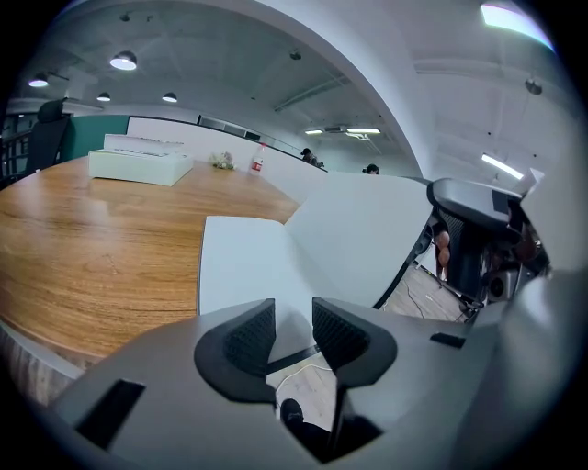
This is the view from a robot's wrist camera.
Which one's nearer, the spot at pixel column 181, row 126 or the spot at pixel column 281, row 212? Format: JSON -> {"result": "spot at pixel column 281, row 212"}
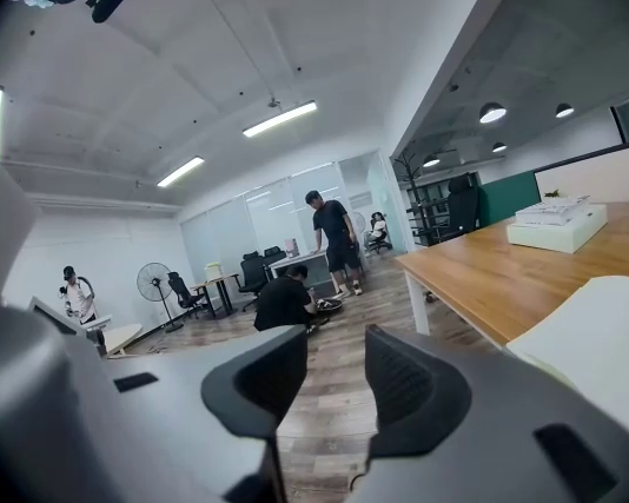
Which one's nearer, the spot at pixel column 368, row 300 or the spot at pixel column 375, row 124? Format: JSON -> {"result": "spot at pixel column 368, row 300"}
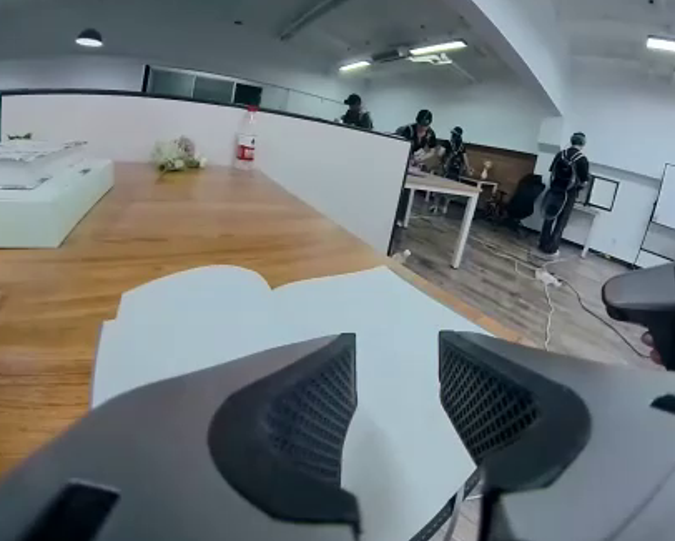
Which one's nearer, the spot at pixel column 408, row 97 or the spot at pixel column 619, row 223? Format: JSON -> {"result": "spot at pixel column 619, row 223"}
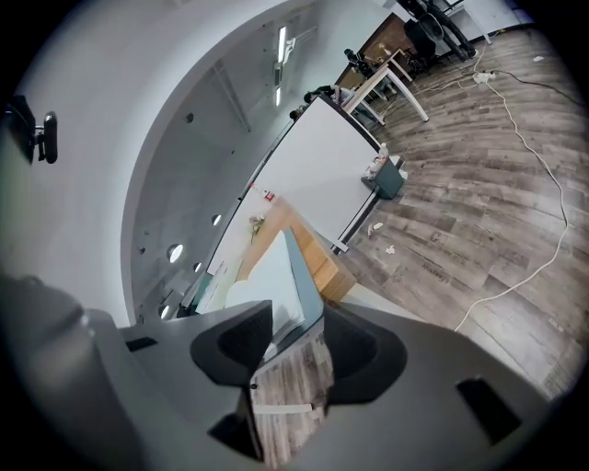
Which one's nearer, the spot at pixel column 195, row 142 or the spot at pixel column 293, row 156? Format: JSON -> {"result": "spot at pixel column 293, row 156"}
